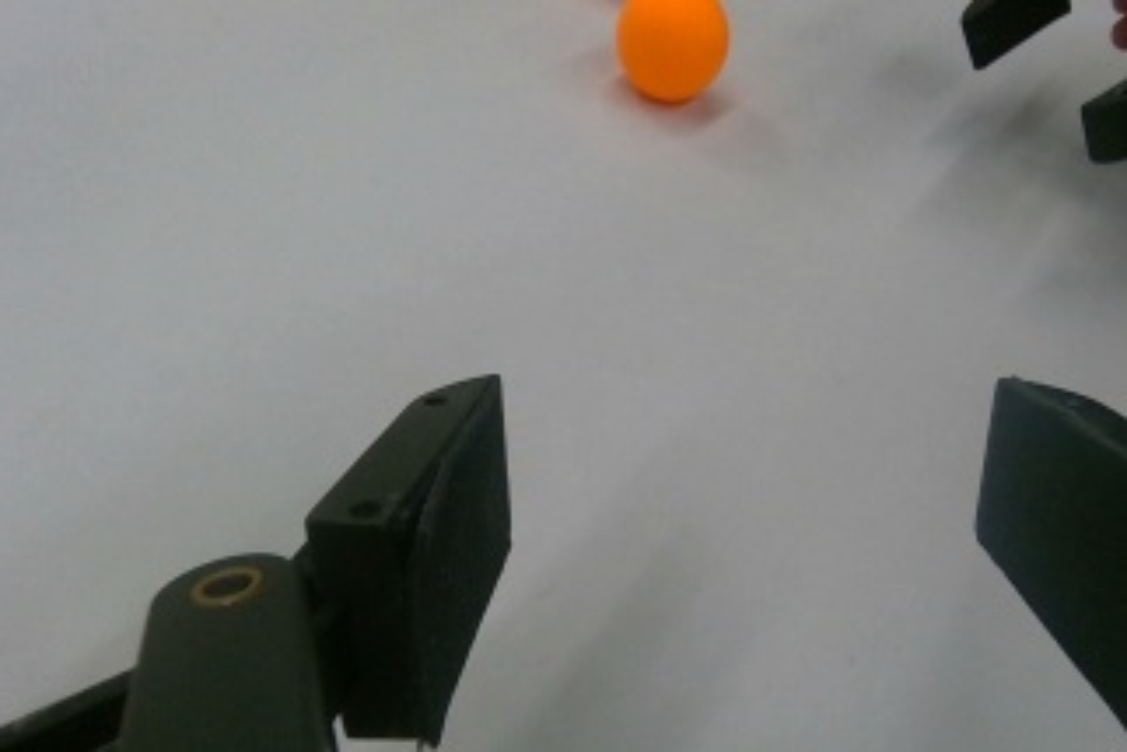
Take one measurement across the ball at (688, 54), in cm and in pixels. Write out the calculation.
True size: about 3.9 cm
Opposite edges: (617, 54), (729, 54)
Apparent size = 729 - 617 = 112 px
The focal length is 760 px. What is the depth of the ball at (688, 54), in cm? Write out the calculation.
Distance = focal length * true size / apparent size = 760 * 3.9 / 112 = 26.5 cm
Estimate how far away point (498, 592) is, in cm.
15.7
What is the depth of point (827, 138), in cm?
28.7
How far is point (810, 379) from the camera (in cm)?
21.0
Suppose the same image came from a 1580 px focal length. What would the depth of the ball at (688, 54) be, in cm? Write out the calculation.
Distance = focal length * true size / apparent size = 1580 * 3.9 / 112 = 55.0 cm
